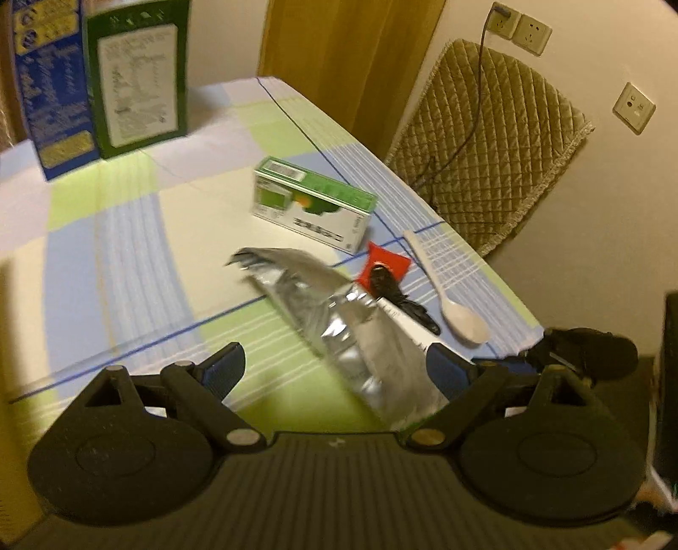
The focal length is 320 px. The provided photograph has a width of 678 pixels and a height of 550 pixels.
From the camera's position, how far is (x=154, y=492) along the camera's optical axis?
0.04 m

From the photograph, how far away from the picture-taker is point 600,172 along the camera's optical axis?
1.683ft

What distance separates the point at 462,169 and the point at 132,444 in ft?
2.74

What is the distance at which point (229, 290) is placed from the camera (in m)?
0.26

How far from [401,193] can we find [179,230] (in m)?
0.27

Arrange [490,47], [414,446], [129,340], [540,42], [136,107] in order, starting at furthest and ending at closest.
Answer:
[490,47] > [540,42] > [136,107] > [129,340] > [414,446]

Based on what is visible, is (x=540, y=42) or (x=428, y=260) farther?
(x=540, y=42)

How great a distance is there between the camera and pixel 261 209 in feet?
1.01

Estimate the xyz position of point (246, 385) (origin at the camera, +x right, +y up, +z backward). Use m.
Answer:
(-0.067, -0.086, -0.217)

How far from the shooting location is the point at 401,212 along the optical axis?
0.38 m

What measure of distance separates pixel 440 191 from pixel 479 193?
0.395 feet

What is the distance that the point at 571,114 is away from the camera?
0.47 m

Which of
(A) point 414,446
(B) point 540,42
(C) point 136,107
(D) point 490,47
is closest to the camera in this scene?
(A) point 414,446

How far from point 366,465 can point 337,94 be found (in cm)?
80.0

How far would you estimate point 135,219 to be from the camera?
0.28 metres

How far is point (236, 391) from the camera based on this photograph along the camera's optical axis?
213 mm

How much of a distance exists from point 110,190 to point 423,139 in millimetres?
758

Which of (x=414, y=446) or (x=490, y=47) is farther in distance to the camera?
(x=490, y=47)

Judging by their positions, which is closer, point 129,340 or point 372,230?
point 129,340

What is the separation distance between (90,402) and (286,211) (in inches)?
10.07

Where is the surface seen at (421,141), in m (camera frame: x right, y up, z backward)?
(0.233, 0.357, -0.801)

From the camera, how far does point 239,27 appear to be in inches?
20.49

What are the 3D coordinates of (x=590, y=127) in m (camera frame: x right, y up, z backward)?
(0.537, 0.304, -0.456)
